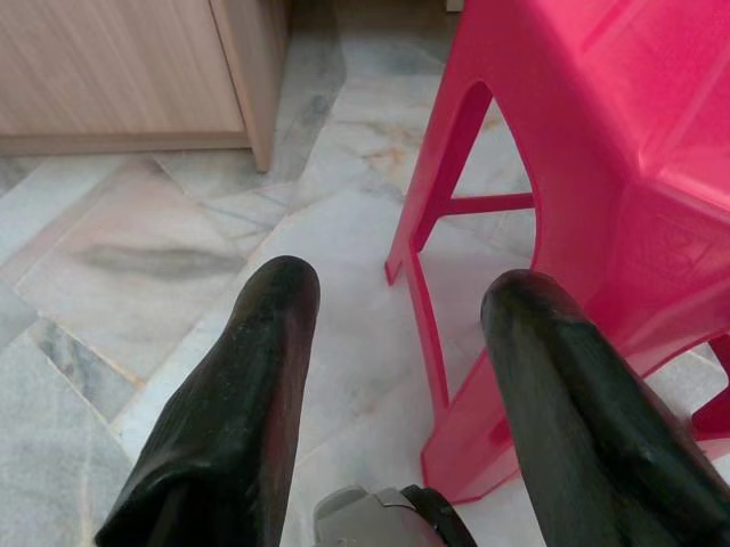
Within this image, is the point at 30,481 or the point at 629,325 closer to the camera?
the point at 629,325

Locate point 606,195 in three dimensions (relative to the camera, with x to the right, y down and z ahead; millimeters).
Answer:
(99, -31, 191)

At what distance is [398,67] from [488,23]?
707 millimetres

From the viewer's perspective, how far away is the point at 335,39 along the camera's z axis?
1003 mm

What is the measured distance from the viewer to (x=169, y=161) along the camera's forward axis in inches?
32.43

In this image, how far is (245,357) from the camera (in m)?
0.064

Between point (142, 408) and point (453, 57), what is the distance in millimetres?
542

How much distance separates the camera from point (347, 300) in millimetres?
667

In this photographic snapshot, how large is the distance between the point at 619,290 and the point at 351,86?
832 millimetres

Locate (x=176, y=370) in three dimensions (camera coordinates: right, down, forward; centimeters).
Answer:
(-25.3, 13.5, 61.4)

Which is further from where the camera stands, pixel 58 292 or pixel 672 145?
pixel 58 292

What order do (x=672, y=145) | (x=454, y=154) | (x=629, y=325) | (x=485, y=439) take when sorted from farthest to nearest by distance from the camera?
1. (x=454, y=154)
2. (x=485, y=439)
3. (x=629, y=325)
4. (x=672, y=145)

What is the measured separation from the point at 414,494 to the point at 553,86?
0.794 ft

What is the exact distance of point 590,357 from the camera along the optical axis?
66 millimetres

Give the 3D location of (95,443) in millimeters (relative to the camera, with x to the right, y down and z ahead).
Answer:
(-334, 215, 566)

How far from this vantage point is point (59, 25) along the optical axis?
570 mm

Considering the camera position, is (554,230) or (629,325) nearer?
(629,325)

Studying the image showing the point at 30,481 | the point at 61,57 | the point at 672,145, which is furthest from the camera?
the point at 61,57

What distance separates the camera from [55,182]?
0.801 meters

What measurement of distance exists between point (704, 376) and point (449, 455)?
1.298ft

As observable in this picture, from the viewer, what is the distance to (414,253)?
22.58 inches

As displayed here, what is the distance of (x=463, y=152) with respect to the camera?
455mm

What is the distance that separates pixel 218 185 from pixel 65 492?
48.8 centimetres
